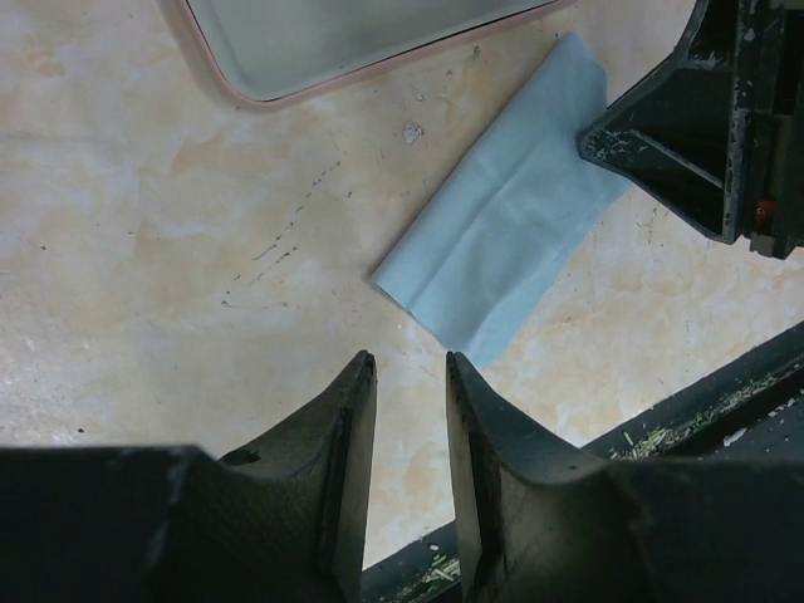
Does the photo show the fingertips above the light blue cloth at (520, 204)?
No.
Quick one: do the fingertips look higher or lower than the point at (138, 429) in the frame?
Higher.
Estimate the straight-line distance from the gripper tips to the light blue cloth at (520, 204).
0.102 meters.
